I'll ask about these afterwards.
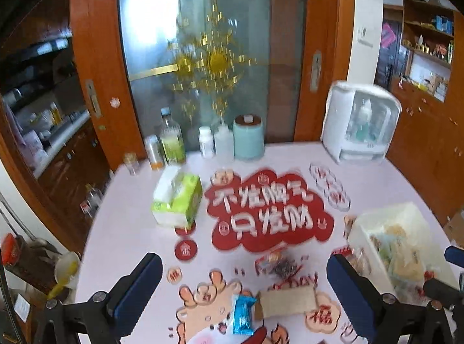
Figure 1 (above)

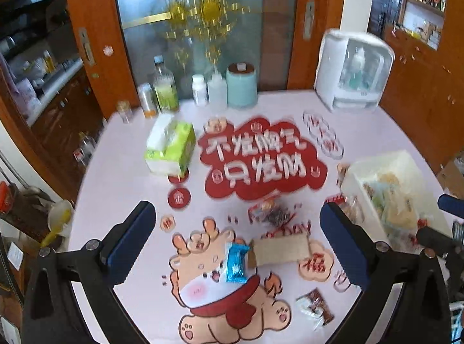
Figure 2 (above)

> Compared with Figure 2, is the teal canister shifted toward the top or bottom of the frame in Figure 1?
bottom
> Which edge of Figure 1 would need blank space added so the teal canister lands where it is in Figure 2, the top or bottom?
bottom
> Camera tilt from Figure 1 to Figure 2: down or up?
down
